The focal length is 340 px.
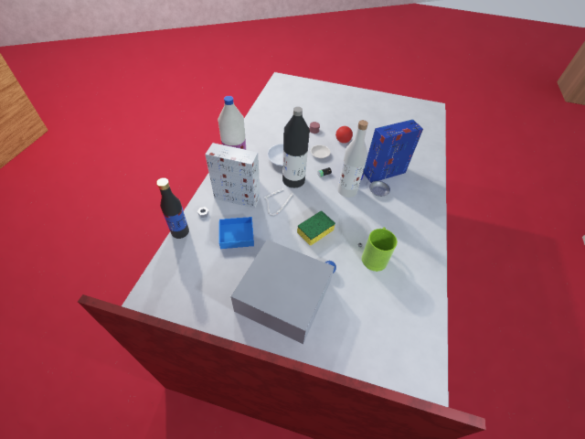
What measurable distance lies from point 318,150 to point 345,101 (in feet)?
1.37

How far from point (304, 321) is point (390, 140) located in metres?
0.69

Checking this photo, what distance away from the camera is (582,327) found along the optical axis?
1.69 m

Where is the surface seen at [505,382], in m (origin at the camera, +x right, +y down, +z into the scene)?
(0.953, 0.728, 1.507)

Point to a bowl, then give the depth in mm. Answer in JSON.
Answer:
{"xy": [320, 151], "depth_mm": 1421}

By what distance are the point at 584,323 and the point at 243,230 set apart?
1.80m

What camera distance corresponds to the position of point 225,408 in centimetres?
139.5

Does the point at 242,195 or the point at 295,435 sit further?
the point at 295,435

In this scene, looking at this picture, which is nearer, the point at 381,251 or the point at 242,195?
the point at 381,251

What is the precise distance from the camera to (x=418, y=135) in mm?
1215

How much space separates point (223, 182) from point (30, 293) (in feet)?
4.25

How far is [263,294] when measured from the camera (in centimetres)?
89.6

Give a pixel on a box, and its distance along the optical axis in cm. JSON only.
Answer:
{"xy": [282, 290], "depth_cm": 90.7}

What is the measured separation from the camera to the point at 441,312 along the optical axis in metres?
0.99

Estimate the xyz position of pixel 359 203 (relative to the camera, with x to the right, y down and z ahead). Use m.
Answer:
(0.248, -0.059, 1.248)

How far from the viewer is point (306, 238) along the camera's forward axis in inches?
43.63

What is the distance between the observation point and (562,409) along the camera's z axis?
4.751ft

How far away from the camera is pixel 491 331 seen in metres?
1.66

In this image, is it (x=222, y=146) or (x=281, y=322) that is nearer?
(x=281, y=322)
